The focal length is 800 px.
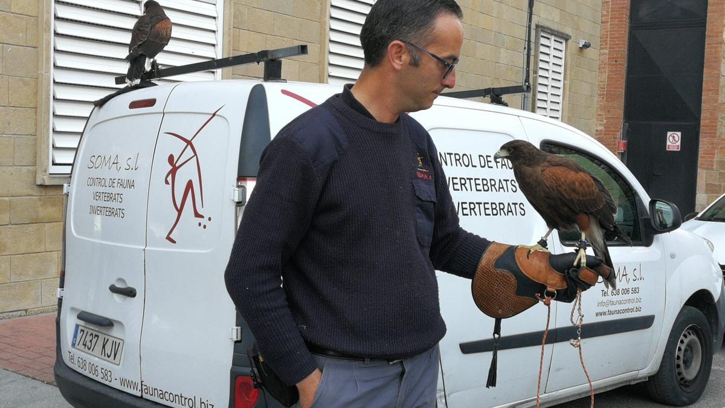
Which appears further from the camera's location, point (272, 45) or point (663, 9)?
point (663, 9)

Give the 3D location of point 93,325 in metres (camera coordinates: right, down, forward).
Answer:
(-1.24, 0.56, 3.72)

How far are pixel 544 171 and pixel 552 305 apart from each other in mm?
1459

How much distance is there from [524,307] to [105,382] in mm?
2029

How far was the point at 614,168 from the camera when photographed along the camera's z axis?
5.09 meters

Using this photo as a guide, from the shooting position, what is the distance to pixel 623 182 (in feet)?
16.9

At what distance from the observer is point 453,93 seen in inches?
235

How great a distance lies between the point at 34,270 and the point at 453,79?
6603 mm

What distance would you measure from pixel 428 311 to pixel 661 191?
20.7 meters

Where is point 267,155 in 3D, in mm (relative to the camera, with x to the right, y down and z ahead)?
(-256, -130, 2160)

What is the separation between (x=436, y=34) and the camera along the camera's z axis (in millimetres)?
2270

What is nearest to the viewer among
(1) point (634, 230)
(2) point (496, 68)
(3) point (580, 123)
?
(1) point (634, 230)

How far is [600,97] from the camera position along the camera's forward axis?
2195cm

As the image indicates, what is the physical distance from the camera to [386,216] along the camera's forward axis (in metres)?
2.25

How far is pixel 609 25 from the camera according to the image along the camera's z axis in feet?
69.7

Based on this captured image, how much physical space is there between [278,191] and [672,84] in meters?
21.6

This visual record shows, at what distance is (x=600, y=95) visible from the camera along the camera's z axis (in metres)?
22.0

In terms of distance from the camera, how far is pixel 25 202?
7.79 meters

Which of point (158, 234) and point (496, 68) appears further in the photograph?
point (496, 68)

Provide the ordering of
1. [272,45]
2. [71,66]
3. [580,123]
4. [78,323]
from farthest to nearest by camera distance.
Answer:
[580,123], [272,45], [71,66], [78,323]

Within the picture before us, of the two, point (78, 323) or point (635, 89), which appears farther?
point (635, 89)

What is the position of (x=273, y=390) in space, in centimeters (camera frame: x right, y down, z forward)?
(-24, 52, 222)

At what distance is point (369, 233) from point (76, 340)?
2.25 m
